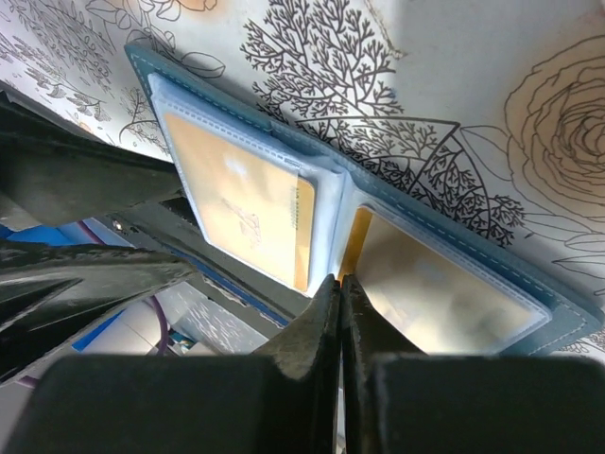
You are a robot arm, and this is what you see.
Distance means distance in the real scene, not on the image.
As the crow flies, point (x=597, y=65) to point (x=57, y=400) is 0.081 m.
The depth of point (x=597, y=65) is 0.060 m.
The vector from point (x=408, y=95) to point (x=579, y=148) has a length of 0.035 m.
